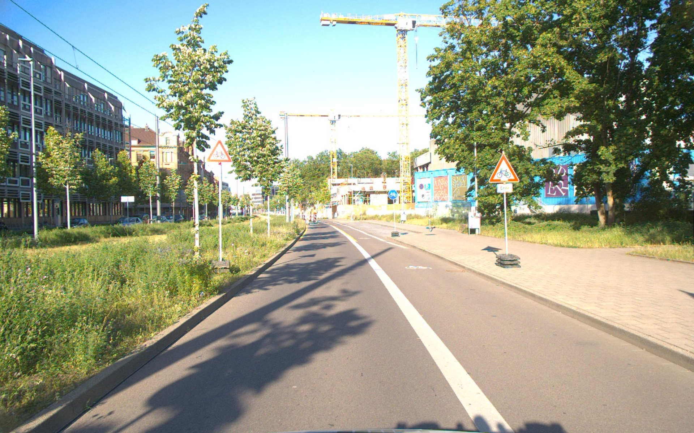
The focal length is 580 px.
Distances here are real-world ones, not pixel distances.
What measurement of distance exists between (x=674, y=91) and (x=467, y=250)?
13.8m

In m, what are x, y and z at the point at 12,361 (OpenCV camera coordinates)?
(-2.77, 1.15, 4.76)

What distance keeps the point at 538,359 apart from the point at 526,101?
30070 millimetres

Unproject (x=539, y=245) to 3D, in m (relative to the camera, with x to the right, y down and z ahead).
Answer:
(7.29, 1.21, 22.76)

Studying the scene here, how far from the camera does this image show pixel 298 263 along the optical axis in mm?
17612

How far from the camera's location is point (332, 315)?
874cm

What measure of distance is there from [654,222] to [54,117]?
71593 millimetres

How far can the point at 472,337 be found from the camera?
7241mm

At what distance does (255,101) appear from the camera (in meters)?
24.7

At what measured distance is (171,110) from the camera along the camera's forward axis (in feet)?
46.7

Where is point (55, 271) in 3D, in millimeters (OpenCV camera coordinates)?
(-4975, 941, 9755)

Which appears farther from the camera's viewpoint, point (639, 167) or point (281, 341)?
point (639, 167)

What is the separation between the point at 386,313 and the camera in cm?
885

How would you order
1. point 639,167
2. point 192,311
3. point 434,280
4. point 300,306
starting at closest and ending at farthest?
point 192,311 → point 300,306 → point 434,280 → point 639,167

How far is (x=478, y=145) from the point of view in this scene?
36330 millimetres

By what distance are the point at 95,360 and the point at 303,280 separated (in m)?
8.00

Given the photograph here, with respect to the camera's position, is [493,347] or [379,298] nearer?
[493,347]

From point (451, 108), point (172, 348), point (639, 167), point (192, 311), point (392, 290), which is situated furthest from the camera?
point (451, 108)

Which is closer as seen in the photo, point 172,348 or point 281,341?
point 172,348

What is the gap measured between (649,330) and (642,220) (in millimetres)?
21121

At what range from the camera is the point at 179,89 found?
13.8 meters

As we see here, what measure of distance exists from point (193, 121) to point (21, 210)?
6259 cm

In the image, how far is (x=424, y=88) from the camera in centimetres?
3930
